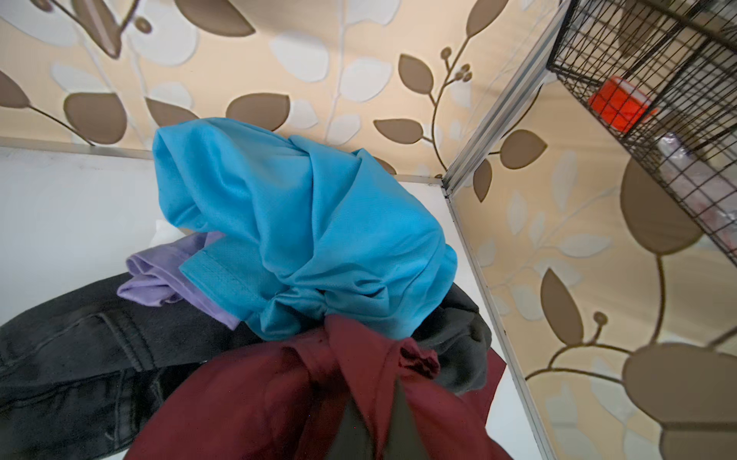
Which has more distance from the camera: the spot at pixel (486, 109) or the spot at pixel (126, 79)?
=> spot at pixel (486, 109)
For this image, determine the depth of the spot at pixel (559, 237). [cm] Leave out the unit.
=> 41.1
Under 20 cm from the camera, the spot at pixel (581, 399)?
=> no
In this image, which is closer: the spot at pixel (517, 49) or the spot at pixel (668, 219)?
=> spot at pixel (668, 219)
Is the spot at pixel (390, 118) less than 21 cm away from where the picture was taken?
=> no
